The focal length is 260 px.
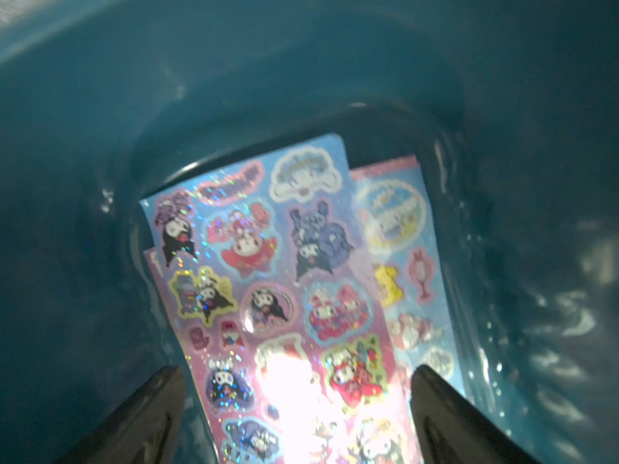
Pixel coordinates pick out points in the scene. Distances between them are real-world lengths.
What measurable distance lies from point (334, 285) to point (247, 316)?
38 mm

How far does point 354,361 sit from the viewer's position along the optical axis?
0.109 metres

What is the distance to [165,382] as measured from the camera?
81mm

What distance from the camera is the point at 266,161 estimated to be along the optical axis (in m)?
0.099

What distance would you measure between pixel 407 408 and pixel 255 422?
0.065m

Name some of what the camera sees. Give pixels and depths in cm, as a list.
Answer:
- stickers (269, 259): 10.6 cm

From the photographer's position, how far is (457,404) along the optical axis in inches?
2.95

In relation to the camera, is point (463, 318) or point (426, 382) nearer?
point (426, 382)

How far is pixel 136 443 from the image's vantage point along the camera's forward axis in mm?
67

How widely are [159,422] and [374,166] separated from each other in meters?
0.109

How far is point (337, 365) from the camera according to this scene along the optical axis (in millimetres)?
109

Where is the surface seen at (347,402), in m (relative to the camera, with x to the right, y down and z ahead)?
(0.016, 0.066, 0.110)

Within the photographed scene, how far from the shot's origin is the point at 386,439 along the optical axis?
0.112 metres

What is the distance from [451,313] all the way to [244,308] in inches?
3.35

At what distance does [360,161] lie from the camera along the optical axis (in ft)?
0.337

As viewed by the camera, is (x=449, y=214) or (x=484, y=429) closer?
(x=484, y=429)

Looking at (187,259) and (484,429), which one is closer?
(484,429)

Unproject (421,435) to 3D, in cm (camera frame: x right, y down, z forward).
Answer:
(3.8, 6.4, 9.0)
